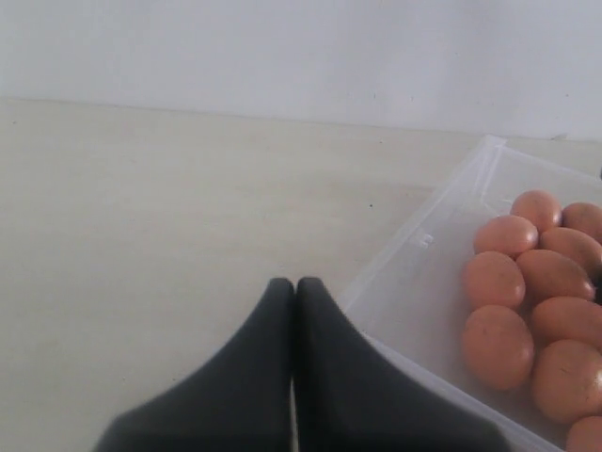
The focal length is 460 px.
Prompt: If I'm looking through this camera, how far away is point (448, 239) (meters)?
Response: Approximately 0.443 meters.

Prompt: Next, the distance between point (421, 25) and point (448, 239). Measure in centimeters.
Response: The distance is about 29.2 centimeters.

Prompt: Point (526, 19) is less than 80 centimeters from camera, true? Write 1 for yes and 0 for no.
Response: 1

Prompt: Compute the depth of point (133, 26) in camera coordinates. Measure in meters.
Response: 0.600 meters or so.

